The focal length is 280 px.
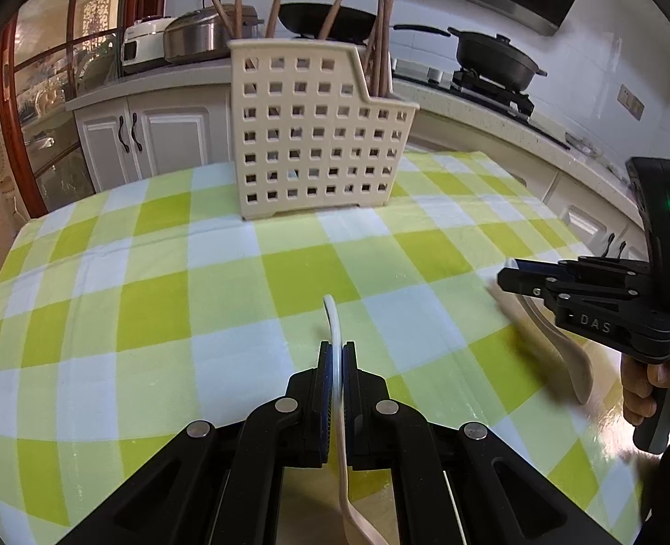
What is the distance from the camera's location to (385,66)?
0.207m

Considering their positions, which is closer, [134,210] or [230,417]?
[230,417]

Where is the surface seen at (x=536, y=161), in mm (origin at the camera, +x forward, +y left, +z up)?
(430, -407, 230)

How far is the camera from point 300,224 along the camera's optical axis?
23.2 centimetres

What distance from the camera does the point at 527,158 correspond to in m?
0.433

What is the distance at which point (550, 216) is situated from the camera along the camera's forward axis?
1.137 feet

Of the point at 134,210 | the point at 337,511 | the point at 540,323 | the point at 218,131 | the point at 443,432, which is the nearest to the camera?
the point at 443,432

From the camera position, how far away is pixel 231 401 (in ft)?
0.423

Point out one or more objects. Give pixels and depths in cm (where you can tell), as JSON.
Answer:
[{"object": "cream perforated utensil holder", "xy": [310, 137], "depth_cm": 19.0}, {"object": "white spoon", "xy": [333, 319]}]

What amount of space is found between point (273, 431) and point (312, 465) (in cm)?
1.5

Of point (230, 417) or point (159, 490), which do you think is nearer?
point (159, 490)

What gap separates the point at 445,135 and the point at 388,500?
1.821 feet

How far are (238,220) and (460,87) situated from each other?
2.151 feet

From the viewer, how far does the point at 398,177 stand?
31.8 cm

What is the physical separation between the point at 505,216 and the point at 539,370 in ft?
0.700

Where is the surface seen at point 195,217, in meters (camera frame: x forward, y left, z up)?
(0.226, 0.124, 0.050)

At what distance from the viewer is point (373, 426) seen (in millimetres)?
73

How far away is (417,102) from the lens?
1.372 feet
